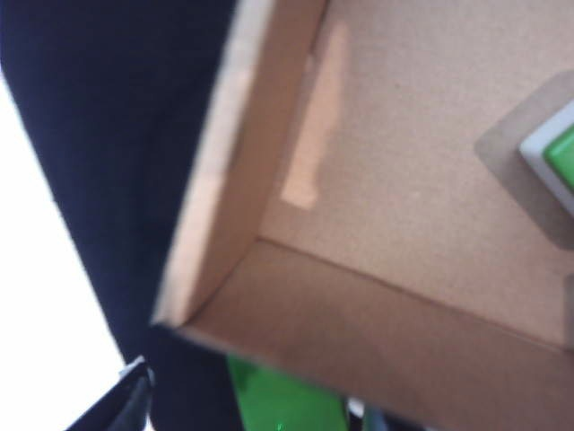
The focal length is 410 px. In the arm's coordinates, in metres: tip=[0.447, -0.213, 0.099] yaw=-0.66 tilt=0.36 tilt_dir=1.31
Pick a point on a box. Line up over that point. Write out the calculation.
Box: pixel (371, 246)
Where the gripper would land: (289, 299)
Error right in the image ≈ 0.027 m
Error up in the image ≈ 0.022 m
Image right, in the arm's axes = (cos(yaw), sin(yaw)) = (cos(-0.66), sin(-0.66)) = (0.790, -0.613)
Image up, in the arm's axes = (-sin(yaw), cos(yaw)) = (0.613, 0.790)
Move = error right · image right + error up · image up = 0.027 · (0.790, -0.613) + 0.022 · (0.613, 0.790) = (0.035, 0.001) m
New position = tip + move = (0.447, -0.213) + (0.035, 0.001) = (0.482, -0.212) m
Length of the move = √(0.035² + 0.001²) = 0.035 m
Already lined up (within 0.02 m)? 0.035 ≥ 0.02, so no
